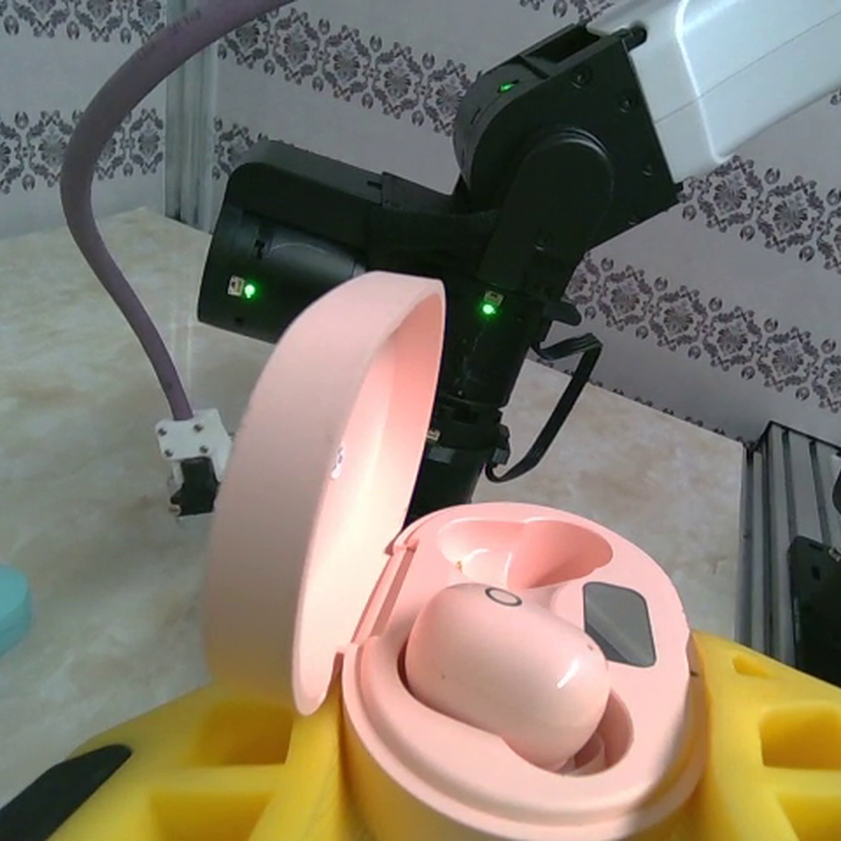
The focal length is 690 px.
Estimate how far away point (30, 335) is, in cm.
51.2
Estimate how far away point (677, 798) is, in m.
0.064
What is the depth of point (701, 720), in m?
0.070
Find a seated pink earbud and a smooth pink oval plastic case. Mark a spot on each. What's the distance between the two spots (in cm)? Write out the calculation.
Seated pink earbud: pixel (491, 661), depth ~ 6.7 cm
Smooth pink oval plastic case: pixel (321, 459), depth ~ 5.5 cm
Gap across the image ~ 2.4 cm
Depth gap = 6.7 - 5.5 = 1.2 cm
Distance = sqrt(gap across the image**2 + depth gap**2) = sqrt(2.4**2 + 1.2**2) = 2.7 cm
